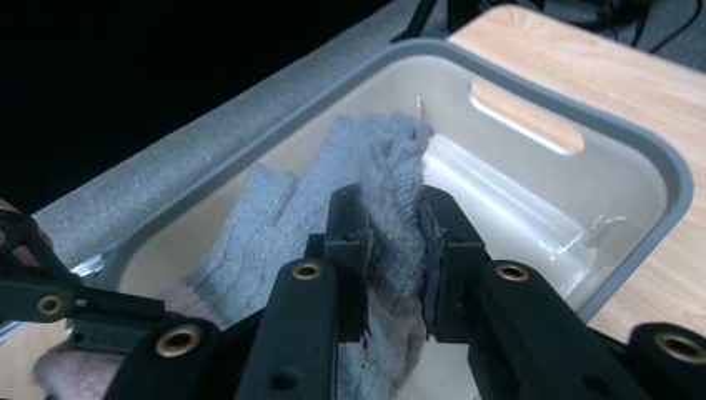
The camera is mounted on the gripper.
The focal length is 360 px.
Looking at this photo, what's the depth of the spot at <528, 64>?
0.340 metres
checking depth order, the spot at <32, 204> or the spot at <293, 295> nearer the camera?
the spot at <293, 295>
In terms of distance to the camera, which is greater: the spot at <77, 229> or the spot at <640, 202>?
the spot at <77, 229>
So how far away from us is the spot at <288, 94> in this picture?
1.322 metres
